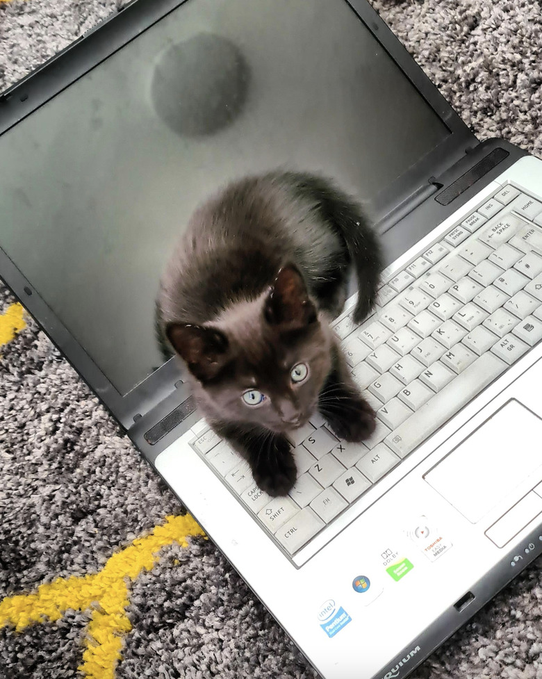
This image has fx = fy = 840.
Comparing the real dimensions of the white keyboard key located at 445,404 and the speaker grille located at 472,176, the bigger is the white keyboard key.
